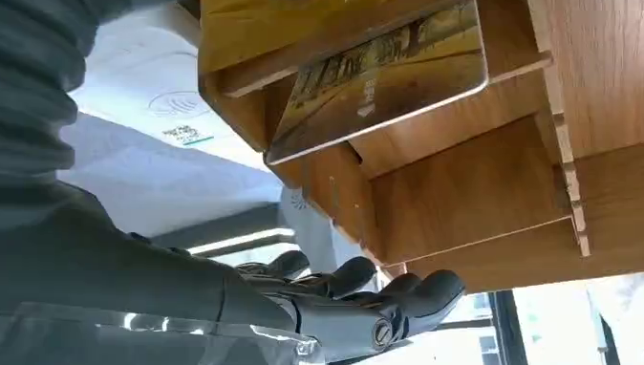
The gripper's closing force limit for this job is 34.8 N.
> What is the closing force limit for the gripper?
The gripper's closing force limit is 34.8 N.
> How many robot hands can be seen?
One robot hand can be seen.
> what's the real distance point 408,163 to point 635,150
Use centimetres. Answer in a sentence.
As the crow flies, point 408,163 to point 635,150 is 10.0 centimetres.
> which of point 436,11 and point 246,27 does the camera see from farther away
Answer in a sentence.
Ranking point 436,11 and point 246,27 by depth, the farther comes out as point 246,27.
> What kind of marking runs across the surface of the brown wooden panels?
Wood grain
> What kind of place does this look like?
It looks like a bright indoor space with windows in the background.
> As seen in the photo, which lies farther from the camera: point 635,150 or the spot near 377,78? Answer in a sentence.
Between the spot near 377,78 and point 635,150, the one that lies farther from the camera is point 635,150.
